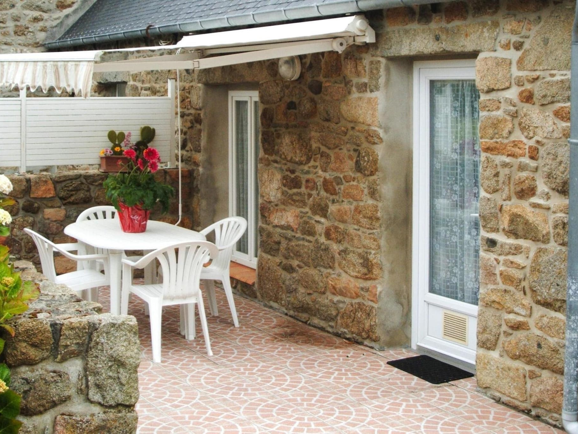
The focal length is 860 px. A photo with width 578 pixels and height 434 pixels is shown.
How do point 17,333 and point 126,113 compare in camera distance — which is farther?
point 126,113

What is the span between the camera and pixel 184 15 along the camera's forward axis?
8.96 meters

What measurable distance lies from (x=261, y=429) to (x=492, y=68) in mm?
2728

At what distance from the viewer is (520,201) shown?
5469 mm

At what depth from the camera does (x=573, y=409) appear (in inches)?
199

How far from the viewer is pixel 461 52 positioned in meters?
5.95

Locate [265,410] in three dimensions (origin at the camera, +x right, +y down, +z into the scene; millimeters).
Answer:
(-150, 1264, 5640)

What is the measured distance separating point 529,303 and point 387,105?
6.67 ft

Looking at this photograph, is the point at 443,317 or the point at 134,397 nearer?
the point at 134,397

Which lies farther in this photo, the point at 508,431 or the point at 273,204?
the point at 273,204

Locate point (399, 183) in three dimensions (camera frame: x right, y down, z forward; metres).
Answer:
(0.88, -0.26, 6.83)

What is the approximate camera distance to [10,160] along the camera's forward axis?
916 cm

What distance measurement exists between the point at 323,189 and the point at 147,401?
2569 mm

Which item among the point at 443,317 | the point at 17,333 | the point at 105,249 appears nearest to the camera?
the point at 17,333

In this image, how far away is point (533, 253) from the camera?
17.7ft

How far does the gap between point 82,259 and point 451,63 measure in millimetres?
3328

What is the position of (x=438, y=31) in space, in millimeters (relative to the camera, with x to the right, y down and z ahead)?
(1050, -1296, 6059)

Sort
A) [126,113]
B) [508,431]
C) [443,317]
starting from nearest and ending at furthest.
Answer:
[508,431] → [443,317] → [126,113]

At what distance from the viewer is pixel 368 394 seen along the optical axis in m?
5.97

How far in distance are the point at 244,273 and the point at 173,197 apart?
147cm

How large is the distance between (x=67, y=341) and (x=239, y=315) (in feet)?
13.5

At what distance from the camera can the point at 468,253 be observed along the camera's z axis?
6405 millimetres

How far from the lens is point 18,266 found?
200 inches
